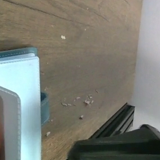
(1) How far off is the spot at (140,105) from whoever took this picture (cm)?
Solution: 73.4
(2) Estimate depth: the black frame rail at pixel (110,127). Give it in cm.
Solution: 49.4
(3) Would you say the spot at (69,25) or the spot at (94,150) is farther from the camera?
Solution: spot at (69,25)
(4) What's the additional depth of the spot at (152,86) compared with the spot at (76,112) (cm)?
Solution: 40.7
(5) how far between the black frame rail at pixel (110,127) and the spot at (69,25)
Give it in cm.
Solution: 30.6
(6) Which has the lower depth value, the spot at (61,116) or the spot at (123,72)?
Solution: spot at (61,116)
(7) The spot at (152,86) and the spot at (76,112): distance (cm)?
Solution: 47.3
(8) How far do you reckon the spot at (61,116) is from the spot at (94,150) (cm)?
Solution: 10.6
